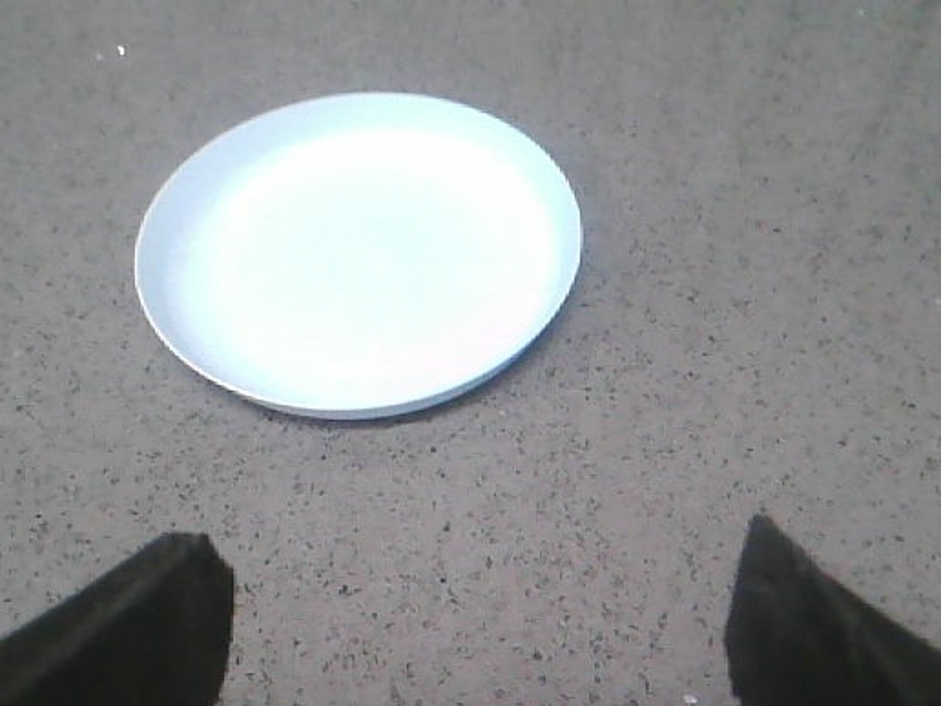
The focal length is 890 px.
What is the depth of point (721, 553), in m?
0.306
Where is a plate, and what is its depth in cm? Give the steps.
Position in the image: (354, 256)
Edge pixels: (135, 256), (579, 256)
Span in pixels = 579 - 135 = 444 px
True span: about 18.0 cm
Depth = focal length * true span / span in pixels = 890 * 18.0 / 444 = 36.1 cm
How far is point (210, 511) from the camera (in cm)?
31.8
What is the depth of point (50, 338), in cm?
36.5
